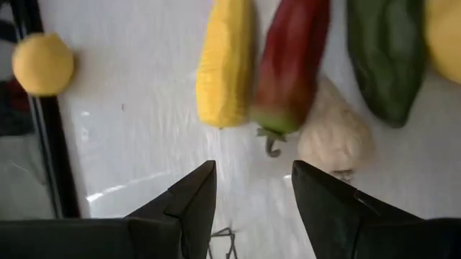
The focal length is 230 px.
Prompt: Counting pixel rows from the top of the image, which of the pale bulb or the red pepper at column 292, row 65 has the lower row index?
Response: The red pepper.

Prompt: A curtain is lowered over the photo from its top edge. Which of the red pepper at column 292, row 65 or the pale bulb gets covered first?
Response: The red pepper.

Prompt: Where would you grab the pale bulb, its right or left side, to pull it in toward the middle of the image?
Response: Left.

